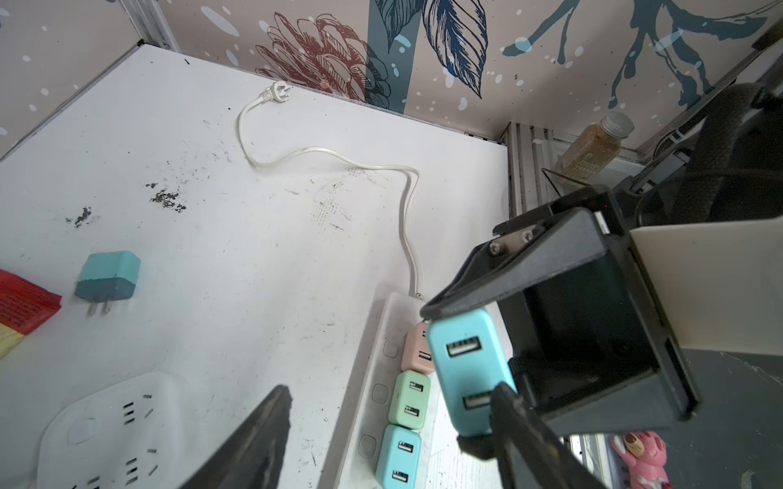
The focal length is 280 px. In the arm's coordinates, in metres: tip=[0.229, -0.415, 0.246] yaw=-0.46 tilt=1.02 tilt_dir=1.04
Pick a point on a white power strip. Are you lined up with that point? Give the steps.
White power strip: pixel (372, 364)
Going straight down, the gripper lands at: (361, 412)
Offset right in the image ≈ 0.009 m
Offset up in the image ≈ 0.040 m
Image right, in the arm's axes = (cos(yaw), sin(yaw)) = (cos(-0.46), sin(-0.46)) = (0.896, -0.444)
Image up, in the arm's axes = (-sin(yaw), cos(yaw)) = (0.444, 0.896)
Move = offset right × image right + offset up × image up = 0.009 × (0.896, -0.444) + 0.040 × (0.444, 0.896) = (0.026, 0.032) m
Target = tip + move = (0.229, -0.415) + (0.026, 0.032) = (0.255, -0.383) m
Length of the move = √(0.026² + 0.032²) = 0.041 m
Lined up (within 0.02 m)? 0.041 ≥ 0.02, so no
